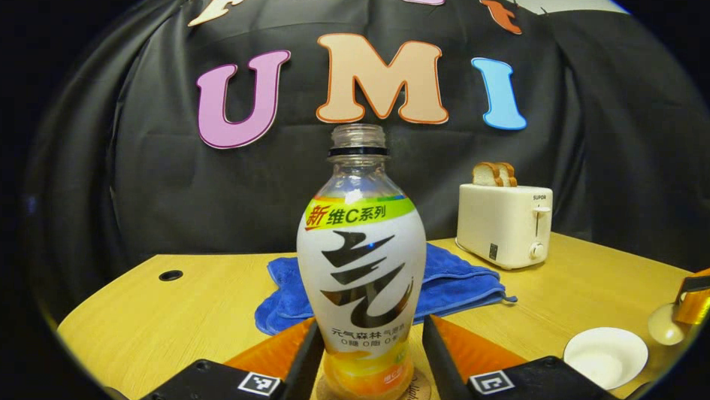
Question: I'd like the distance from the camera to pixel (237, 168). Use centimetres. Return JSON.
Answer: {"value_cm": 54.6}

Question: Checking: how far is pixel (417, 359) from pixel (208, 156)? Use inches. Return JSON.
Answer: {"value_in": 25.1}

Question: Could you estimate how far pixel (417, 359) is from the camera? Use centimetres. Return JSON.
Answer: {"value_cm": 16.8}

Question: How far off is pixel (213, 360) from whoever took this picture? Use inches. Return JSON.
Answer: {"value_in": 6.0}

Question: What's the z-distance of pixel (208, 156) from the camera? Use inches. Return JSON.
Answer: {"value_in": 20.8}

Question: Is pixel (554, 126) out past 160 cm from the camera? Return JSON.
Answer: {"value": false}

